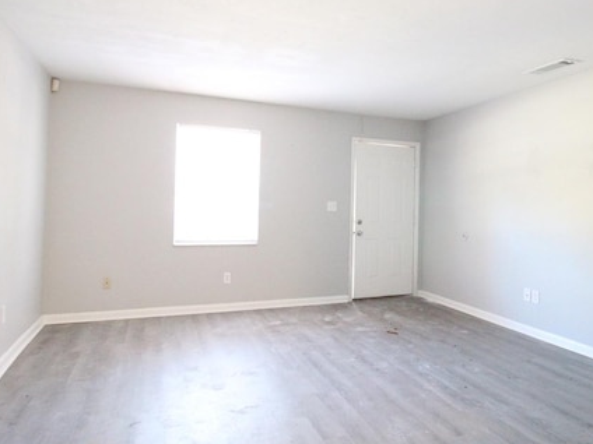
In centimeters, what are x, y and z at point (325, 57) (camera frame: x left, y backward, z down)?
(-24, -323, -135)

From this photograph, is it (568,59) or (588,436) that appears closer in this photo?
(588,436)

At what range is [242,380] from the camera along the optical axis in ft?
9.80

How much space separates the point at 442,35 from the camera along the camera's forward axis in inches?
107

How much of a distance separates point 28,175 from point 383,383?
333 cm

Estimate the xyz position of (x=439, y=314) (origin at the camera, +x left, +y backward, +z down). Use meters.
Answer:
(-1.67, -4.72, 1.06)

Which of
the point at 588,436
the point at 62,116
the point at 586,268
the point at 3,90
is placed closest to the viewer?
the point at 588,436

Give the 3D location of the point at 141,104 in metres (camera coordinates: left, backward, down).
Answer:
(1.65, -4.42, -1.29)

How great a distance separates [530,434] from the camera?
2.28m

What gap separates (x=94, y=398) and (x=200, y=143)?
285 centimetres

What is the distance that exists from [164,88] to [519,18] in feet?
11.2

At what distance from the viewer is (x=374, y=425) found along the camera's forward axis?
7.87ft

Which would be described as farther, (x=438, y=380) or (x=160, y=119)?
(x=160, y=119)

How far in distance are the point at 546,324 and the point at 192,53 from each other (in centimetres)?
401

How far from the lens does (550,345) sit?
3697 mm

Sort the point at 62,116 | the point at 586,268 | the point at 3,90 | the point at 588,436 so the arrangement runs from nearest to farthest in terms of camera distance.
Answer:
the point at 588,436 < the point at 3,90 < the point at 586,268 < the point at 62,116

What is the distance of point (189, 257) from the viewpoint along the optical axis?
4678 millimetres

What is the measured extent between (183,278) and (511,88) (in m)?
4.01

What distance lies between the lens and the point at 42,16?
2.69 meters

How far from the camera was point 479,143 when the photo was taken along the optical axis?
4604mm

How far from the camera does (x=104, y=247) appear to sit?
439cm

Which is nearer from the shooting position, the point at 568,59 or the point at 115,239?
the point at 568,59

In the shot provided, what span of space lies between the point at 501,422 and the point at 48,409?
8.77 ft
